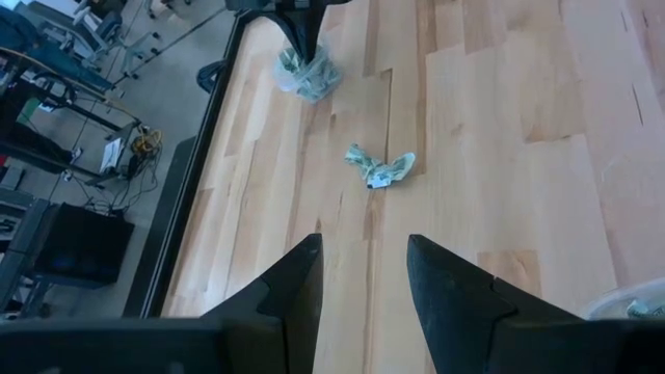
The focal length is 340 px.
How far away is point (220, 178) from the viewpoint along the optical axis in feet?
1.78

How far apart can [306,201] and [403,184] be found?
0.421 ft

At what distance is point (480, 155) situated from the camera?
0.31m

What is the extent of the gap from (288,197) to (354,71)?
192 millimetres

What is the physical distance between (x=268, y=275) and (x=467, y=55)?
1.183 feet

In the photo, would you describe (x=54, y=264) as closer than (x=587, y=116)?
No

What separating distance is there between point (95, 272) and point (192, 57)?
203.9 centimetres

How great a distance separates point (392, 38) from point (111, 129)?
11.816 ft

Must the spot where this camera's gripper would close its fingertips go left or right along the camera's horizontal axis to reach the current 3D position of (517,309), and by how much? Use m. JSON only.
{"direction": "right", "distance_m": 0.023}

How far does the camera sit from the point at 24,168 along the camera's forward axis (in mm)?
3503

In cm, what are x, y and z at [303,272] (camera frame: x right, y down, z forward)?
(-0.7, 1.9, 7.7)

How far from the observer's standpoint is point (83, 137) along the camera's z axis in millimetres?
3497

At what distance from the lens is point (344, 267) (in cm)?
34.4

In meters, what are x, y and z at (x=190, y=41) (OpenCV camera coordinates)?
(-1.463, -1.505, 3.368)

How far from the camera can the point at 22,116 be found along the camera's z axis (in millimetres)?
2674

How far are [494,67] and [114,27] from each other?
4.59m

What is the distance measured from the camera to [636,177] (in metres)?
0.23

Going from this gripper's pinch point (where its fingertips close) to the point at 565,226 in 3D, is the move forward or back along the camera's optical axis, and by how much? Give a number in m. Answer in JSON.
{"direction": "forward", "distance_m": 0.137}

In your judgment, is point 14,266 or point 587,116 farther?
point 14,266

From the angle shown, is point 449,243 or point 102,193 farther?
point 102,193

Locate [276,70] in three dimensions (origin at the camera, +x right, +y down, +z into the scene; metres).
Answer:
(-0.081, -0.165, 0.462)

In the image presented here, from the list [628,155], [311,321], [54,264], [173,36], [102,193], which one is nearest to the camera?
[311,321]

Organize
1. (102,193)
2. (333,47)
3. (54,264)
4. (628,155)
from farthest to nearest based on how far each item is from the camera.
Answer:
1. (102,193)
2. (54,264)
3. (333,47)
4. (628,155)

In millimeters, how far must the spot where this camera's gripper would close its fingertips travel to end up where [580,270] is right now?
205

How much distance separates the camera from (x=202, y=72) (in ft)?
2.20

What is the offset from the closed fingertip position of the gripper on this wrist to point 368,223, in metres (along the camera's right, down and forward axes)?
(0.024, 0.016, 0.239)

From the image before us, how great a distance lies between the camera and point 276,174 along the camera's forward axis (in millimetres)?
464
